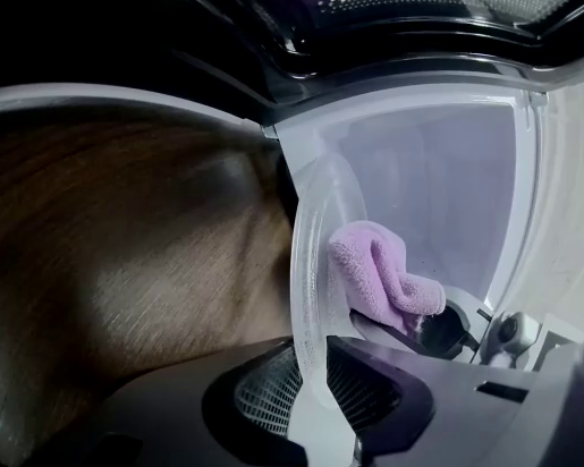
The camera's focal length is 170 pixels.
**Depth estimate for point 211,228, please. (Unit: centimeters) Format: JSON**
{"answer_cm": 9.4}

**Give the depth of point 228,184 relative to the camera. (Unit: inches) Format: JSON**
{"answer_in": 4.4}

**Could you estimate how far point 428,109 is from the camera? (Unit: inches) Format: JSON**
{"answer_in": 7.4}

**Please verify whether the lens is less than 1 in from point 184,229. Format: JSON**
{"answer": false}

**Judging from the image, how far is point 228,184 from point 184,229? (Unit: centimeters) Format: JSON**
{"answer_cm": 4.5}

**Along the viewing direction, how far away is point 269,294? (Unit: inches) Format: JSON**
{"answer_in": 5.1}

